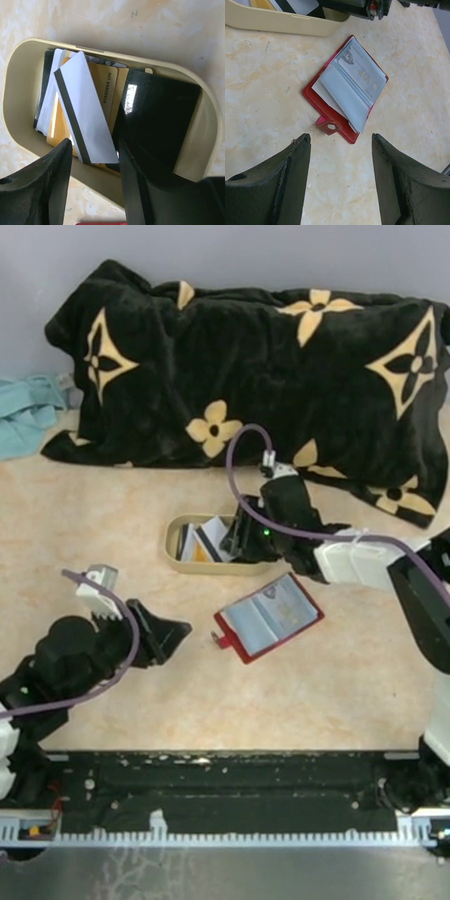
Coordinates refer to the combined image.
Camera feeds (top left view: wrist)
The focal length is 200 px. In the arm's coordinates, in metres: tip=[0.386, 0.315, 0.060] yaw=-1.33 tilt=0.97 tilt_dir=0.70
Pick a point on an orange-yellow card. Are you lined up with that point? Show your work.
Orange-yellow card: at (106, 89)
Going straight down, the gripper lands at: (105, 139)
Gap right in the picture ≈ -0.003 m
Gap up in the picture ≈ 0.040 m
Picture right, in the arm's axes = (cos(yaw), sin(yaw)) = (cos(-1.33), sin(-1.33)) = (0.238, -0.971)
Picture up, in the arm's axes = (-sin(yaw), cos(yaw)) = (0.971, 0.238)
Move = gap right × picture right + gap up × picture up = -0.003 × (0.238, -0.971) + 0.040 × (0.971, 0.238) = (0.038, 0.012) m
New position = tip + move = (0.386, 0.315) + (0.038, 0.012) = (0.424, 0.327) m
Distance to move = √(0.038² + 0.012²) = 0.040 m
Lined up (within 0.02 m)? 0.040 ≥ 0.02, so no
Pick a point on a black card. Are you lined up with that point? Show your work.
Black card: at (155, 112)
Going straight down, the gripper lands at: (105, 139)
Gap right in the picture ≈ 0.036 m
Gap up in the picture ≈ 0.021 m
Picture right, in the arm's axes = (cos(yaw), sin(yaw)) = (cos(-1.33), sin(-1.33)) = (0.238, -0.971)
Picture up, in the arm's axes = (-sin(yaw), cos(yaw)) = (0.971, 0.238)
Move = gap right × picture right + gap up × picture up = 0.036 × (0.238, -0.971) + 0.021 × (0.971, 0.238) = (0.029, -0.030) m
New position = tip + move = (0.386, 0.315) + (0.029, -0.030) = (0.415, 0.285) m
Distance to move = √(0.029² + (-0.030)²) = 0.042 m
Lined up (within 0.02 m)? 0.042 ≥ 0.02, so no
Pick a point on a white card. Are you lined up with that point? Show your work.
White card: at (83, 112)
Going straight down, the gripper lands at: (105, 139)
Gap right in the picture ≈ -0.020 m
Gap up in the picture ≈ 0.020 m
Picture right, in the arm's axes = (cos(yaw), sin(yaw)) = (cos(-1.33), sin(-1.33)) = (0.238, -0.971)
Picture up, in the arm's axes = (-sin(yaw), cos(yaw)) = (0.971, 0.238)
Move = gap right × picture right + gap up × picture up = -0.020 × (0.238, -0.971) + 0.020 × (0.971, 0.238) = (0.015, 0.024) m
New position = tip + move = (0.386, 0.315) + (0.015, 0.024) = (0.401, 0.339) m
Distance to move = √(0.015² + 0.024²) = 0.028 m
Lined up (within 0.02 m)? 0.028 ≥ 0.02, so no
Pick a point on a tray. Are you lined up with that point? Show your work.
Tray: at (17, 93)
Going straight down, the gripper lands at: (105, 139)
Gap right in the picture ≈ -0.102 m
Gap up in the picture ≈ 0.038 m
Picture right, in the arm's axes = (cos(yaw), sin(yaw)) = (cos(-1.33), sin(-1.33)) = (0.238, -0.971)
Picture up, in the arm's axes = (-sin(yaw), cos(yaw)) = (0.971, 0.238)
Move = gap right × picture right + gap up × picture up = -0.102 × (0.238, -0.971) + 0.038 × (0.971, 0.238) = (0.013, 0.108) m
New position = tip + move = (0.386, 0.315) + (0.013, 0.108) = (0.399, 0.423) m
Distance to move = √(0.013² + 0.108²) = 0.109 m
Lined up (within 0.02 m)? 0.109 ≥ 0.02, so no
